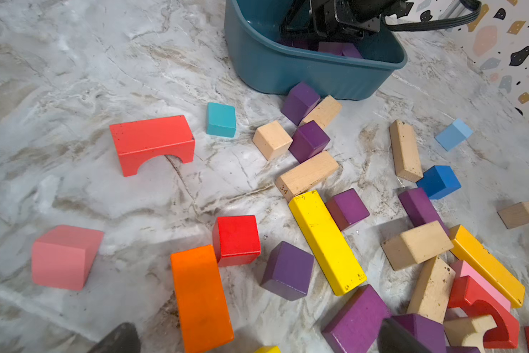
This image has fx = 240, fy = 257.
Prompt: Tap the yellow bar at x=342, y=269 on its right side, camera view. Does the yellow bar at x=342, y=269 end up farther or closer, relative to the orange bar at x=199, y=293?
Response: closer

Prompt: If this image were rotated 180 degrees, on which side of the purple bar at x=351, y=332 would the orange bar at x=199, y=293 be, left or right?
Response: right

